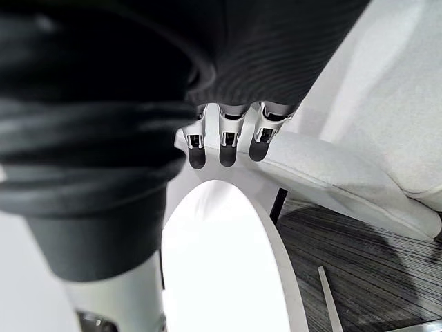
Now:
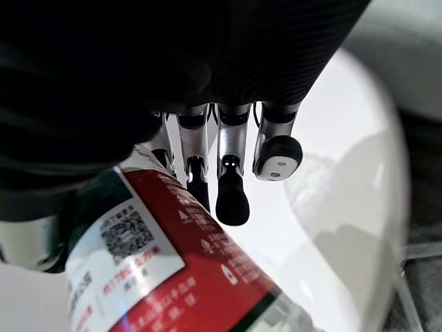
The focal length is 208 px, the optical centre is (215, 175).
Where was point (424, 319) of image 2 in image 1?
out of view
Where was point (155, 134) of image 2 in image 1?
on the gripper
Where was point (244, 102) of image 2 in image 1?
on the gripper
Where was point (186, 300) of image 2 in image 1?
out of view
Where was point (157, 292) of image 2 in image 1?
out of view
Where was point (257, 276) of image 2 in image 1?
out of view
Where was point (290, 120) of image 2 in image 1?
on the gripper
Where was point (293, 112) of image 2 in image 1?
on the gripper
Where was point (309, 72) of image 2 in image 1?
on the gripper
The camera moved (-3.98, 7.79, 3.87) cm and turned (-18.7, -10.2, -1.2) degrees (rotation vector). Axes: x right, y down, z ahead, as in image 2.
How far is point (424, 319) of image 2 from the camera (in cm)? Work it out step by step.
In image 1: out of view, so can't triangulate
Estimated depth ≈ 49.1 cm
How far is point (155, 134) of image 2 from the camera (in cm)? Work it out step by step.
In image 1: it moves with the camera, so can't triangulate
Estimated depth ≈ 6.4 cm
